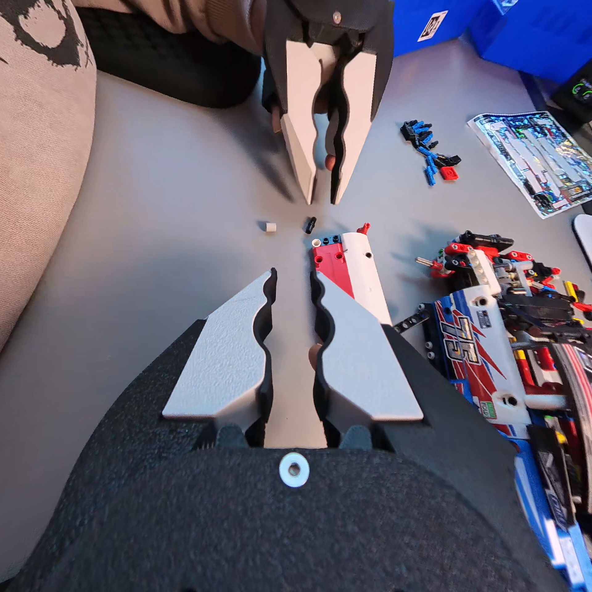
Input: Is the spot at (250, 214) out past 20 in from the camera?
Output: No.
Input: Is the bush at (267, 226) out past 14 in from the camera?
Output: No.
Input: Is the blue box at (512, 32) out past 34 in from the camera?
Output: No.
